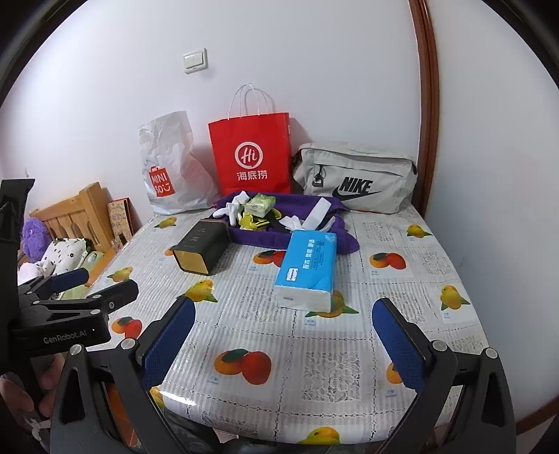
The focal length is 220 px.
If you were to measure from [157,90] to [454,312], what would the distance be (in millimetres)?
1097

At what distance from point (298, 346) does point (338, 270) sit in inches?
7.18

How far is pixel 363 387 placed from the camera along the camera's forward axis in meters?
0.221

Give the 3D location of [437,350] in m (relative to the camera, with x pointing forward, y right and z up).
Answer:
(0.061, 0.061, -0.045)

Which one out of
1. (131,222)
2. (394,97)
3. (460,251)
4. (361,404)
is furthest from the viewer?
(131,222)

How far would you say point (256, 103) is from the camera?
2.016 ft

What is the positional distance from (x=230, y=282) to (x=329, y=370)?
24.9 cm

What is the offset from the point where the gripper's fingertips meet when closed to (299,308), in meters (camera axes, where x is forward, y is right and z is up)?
(0.213, 0.024, -0.081)

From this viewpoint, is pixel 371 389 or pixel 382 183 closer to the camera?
pixel 371 389

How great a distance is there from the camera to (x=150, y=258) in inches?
18.93

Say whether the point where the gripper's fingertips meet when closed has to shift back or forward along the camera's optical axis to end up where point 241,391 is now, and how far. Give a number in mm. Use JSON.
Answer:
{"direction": "forward", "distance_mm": 102}

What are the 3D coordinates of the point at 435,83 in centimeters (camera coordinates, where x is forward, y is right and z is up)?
(44.8, 51.3, 52.1)

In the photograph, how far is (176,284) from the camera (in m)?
0.405

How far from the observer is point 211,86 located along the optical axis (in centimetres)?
57.5

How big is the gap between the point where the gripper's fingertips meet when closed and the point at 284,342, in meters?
0.204

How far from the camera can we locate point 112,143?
2.230ft

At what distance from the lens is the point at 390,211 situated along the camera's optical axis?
1.912ft

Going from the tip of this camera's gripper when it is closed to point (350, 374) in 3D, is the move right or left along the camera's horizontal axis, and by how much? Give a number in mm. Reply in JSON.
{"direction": "right", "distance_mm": 90}

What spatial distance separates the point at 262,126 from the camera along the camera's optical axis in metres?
0.551

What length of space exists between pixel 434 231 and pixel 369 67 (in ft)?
2.056

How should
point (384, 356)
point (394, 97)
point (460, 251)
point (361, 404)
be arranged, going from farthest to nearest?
point (394, 97)
point (460, 251)
point (384, 356)
point (361, 404)

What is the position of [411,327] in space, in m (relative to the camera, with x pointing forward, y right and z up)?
(0.078, 0.057, -0.040)

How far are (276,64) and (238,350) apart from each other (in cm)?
77.4

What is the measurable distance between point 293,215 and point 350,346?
393mm

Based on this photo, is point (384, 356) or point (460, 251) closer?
point (384, 356)

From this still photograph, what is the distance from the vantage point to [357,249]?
45.7cm

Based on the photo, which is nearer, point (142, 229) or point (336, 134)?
point (142, 229)
